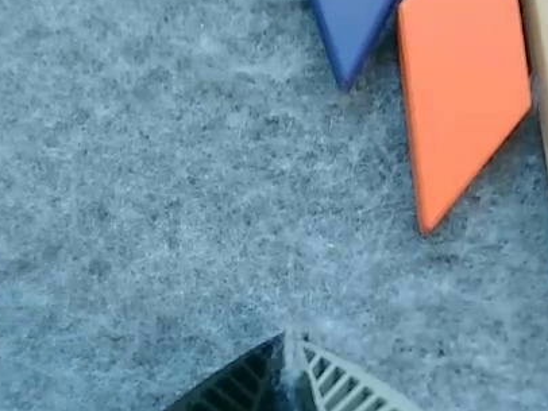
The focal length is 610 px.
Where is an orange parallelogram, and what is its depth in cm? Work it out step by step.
Position in the image: (464, 73)
Edges: (404, 90), (526, 76)
Size in pixels = sqrt((526 - 404)**2 + (90 - 76)**2) = 123 px
Actual size ~ 2.5 cm
Depth = focal length * actual size / size in pixels = 610 * 2.5 / 123 = 12.4 cm
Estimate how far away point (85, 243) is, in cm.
13.4
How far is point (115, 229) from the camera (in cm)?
13.4
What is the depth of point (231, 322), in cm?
13.2
